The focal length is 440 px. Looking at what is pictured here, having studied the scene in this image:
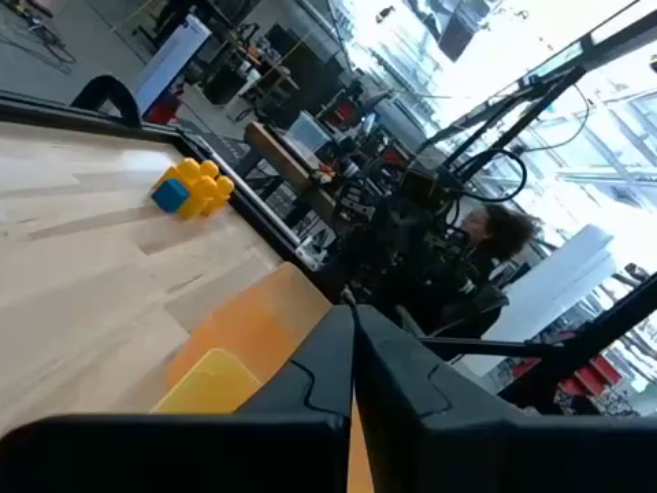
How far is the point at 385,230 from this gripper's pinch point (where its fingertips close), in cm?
50.5

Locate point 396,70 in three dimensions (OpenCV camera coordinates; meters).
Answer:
(0.703, -1.833, 4.657)

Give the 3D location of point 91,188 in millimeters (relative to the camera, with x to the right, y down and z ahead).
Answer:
(-245, -60, 449)

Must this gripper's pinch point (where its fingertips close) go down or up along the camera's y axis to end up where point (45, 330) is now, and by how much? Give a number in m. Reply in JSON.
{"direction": "down", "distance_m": 0.035}

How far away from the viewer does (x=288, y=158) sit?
72.49 inches

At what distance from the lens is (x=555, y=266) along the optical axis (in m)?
4.37

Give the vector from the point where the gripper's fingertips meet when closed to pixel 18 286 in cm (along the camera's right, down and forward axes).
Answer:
(-21.5, 0.7, 18.0)

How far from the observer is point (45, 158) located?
1.391 feet

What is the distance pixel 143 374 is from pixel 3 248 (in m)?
0.13

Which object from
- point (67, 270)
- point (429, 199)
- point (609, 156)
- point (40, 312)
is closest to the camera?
point (40, 312)

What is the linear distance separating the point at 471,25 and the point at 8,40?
152.85 inches

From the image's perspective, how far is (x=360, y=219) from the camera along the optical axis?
2.050 ft

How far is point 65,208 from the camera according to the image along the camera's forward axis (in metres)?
0.39

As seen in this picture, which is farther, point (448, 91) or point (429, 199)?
point (448, 91)

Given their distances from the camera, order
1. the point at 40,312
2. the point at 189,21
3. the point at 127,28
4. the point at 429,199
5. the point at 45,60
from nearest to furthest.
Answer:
1. the point at 40,312
2. the point at 429,199
3. the point at 189,21
4. the point at 45,60
5. the point at 127,28

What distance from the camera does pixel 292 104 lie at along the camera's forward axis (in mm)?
4683

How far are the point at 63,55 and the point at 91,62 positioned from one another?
0.40m

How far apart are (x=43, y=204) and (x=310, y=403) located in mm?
398

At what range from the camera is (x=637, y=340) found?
410.0 centimetres

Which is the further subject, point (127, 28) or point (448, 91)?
point (127, 28)

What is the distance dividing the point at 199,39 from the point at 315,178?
142.4cm

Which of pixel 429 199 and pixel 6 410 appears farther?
pixel 429 199

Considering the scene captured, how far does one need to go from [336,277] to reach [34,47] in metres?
3.41

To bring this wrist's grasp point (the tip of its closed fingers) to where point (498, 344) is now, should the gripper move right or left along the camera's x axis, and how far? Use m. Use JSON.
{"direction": "right", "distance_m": 0.276}

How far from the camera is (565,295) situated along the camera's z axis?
4.28 m

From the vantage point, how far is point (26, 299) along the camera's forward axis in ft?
0.94

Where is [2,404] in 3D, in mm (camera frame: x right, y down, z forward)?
(-173, 84, 227)
